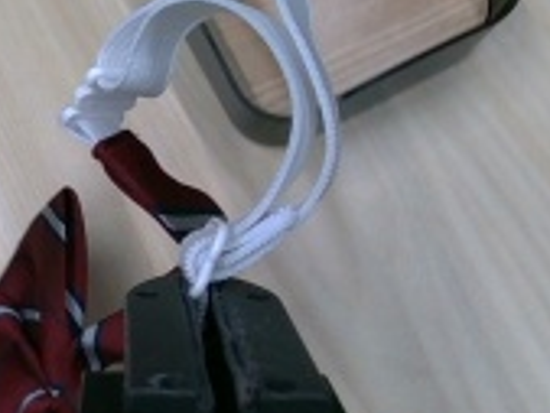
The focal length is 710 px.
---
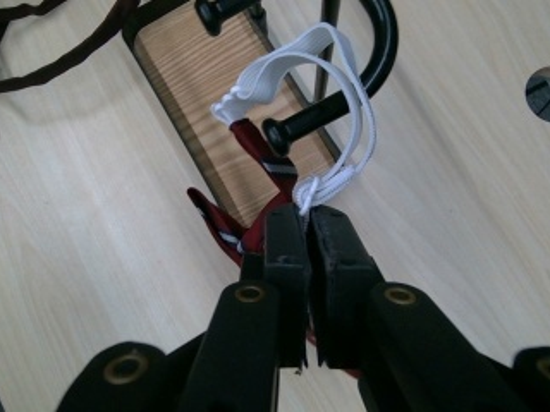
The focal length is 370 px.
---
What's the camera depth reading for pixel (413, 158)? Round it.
roughly 12 inches
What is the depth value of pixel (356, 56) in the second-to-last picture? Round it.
roughly 10 inches
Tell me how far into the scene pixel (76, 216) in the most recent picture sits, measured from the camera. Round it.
roughly 12 inches
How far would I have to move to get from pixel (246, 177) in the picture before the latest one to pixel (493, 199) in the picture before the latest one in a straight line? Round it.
roughly 3 inches
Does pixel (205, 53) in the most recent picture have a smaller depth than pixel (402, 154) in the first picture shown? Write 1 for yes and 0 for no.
0
